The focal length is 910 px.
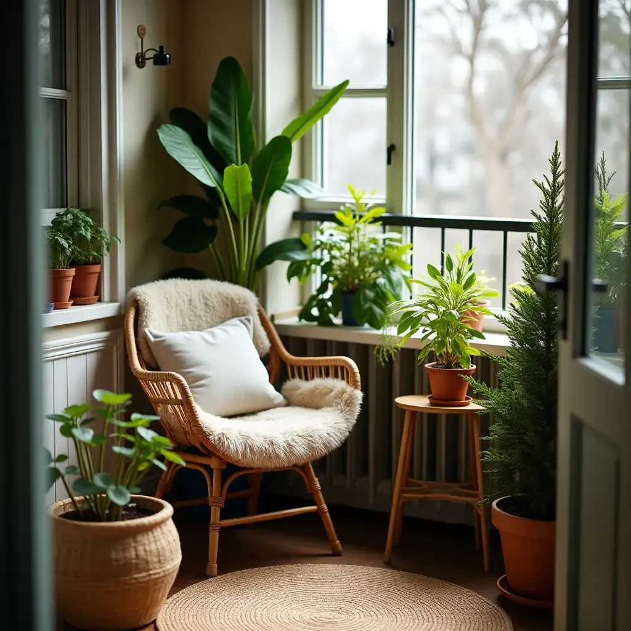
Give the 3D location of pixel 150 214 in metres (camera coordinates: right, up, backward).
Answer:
(-0.69, 0.42, -3.79)

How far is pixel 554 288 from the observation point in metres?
2.02

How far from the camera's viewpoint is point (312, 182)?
3.92m

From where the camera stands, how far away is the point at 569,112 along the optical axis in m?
2.01

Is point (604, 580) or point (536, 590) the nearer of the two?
point (604, 580)

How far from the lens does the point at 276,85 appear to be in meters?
3.89

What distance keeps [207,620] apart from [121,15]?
227cm

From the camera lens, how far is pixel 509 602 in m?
2.99

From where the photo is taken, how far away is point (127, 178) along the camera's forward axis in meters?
3.62

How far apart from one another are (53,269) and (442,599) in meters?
1.80

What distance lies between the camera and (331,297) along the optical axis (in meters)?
3.82

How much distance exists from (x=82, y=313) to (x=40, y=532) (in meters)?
2.02

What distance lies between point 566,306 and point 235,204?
187cm

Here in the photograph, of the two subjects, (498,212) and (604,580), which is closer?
(604,580)

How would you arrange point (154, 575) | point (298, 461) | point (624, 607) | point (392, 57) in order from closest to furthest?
point (624, 607) < point (154, 575) < point (298, 461) < point (392, 57)

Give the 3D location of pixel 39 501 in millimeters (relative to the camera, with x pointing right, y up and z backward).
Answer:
(-445, -301, -1460)

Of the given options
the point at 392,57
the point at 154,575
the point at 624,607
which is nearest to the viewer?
the point at 624,607

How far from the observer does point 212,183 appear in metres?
3.59

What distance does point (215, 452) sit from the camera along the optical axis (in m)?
3.07

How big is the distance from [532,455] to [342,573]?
2.68ft

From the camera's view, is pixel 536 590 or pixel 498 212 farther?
pixel 498 212

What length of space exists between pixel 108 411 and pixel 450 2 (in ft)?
7.28

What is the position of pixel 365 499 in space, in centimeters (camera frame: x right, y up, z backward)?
(21, -79, -391)
